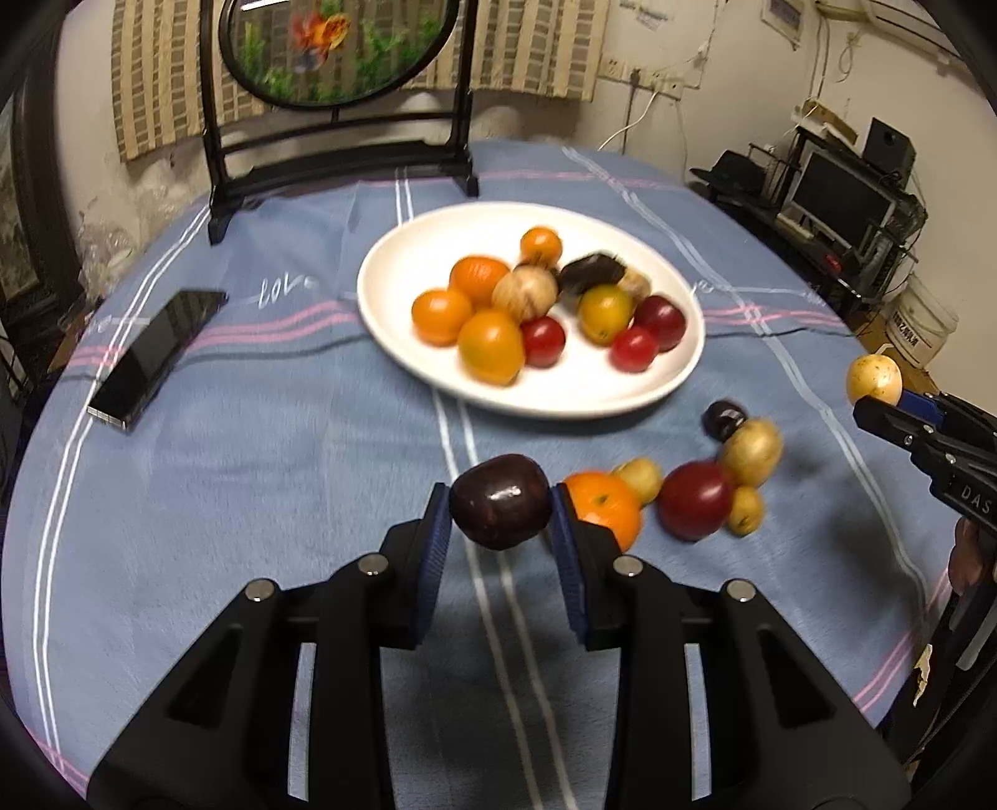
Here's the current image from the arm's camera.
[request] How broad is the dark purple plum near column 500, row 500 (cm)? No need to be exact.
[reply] The span of the dark purple plum near column 500, row 500 from edge to edge is 3 centimetres.
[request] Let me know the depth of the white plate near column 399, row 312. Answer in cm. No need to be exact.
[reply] The distance between the lens and the white plate near column 399, row 312 is 26 centimetres.
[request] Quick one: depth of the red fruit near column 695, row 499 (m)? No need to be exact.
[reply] The distance from the camera to the red fruit near column 695, row 499 is 0.16 metres.
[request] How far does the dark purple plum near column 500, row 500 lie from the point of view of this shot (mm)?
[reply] The z-distance from the camera to the dark purple plum near column 500, row 500 is 107 millimetres.
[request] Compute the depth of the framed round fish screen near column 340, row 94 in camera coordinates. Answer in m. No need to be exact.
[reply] Seen from the camera, the framed round fish screen near column 340, row 94 lies at a depth of 0.34 metres.
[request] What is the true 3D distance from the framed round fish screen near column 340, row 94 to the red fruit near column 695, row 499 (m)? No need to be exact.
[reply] The straight-line distance between the framed round fish screen near column 340, row 94 and the red fruit near column 695, row 499 is 0.55 metres.
